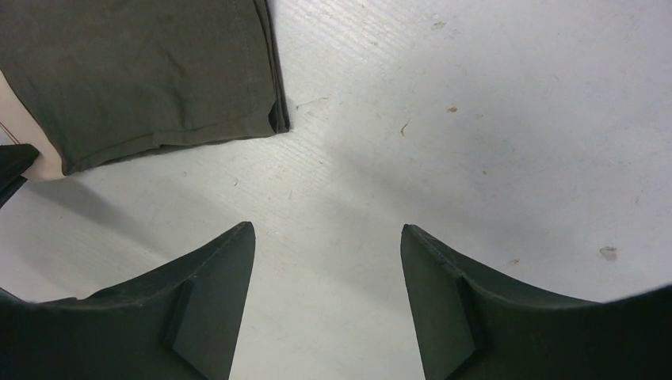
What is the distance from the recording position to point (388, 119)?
0.204 metres

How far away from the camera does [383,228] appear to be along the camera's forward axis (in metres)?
0.227

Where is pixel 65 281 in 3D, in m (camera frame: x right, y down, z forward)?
(-0.233, 0.080, 0.295)

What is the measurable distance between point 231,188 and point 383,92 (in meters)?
0.120

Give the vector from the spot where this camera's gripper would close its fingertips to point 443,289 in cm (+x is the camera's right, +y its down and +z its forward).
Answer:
(3.3, 0.9, -5.6)

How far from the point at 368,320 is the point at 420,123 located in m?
0.146

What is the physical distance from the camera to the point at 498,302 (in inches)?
2.55

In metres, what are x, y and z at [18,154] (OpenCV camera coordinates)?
(-0.217, -0.024, 0.234)

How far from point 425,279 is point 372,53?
134mm

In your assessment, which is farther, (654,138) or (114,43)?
(114,43)

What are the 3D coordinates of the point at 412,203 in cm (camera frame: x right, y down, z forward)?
(5.0, 0.8, 21.8)

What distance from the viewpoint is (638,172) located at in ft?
0.620

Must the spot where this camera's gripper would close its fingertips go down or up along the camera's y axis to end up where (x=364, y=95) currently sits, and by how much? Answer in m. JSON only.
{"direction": "up", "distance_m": 0.073}

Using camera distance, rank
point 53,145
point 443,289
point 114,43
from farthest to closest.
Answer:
point 53,145
point 114,43
point 443,289

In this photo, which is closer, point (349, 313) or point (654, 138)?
point (654, 138)

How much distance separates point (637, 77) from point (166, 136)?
0.273m

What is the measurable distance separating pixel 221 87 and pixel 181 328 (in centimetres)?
16.8

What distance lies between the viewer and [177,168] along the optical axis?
23.9cm

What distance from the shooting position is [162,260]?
26.8cm

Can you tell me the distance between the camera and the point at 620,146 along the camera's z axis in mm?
186

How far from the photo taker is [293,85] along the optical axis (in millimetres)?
207

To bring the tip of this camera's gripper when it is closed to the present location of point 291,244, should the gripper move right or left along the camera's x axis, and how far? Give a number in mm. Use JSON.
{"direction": "left", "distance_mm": 27}

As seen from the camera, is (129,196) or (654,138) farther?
(129,196)

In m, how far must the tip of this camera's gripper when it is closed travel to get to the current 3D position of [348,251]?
0.092

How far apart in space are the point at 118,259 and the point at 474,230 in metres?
0.271

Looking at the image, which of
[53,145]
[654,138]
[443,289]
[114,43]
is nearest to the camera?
[443,289]

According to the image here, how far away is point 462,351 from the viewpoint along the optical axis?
0.081 metres
